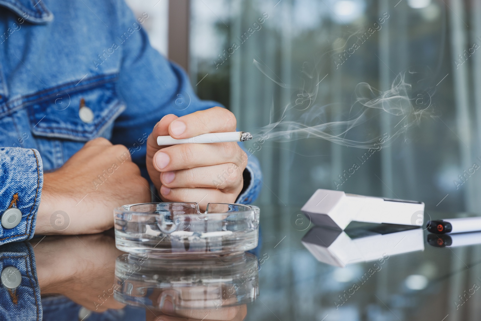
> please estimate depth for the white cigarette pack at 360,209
0.35 meters
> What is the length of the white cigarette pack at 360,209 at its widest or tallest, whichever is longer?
0.09 meters
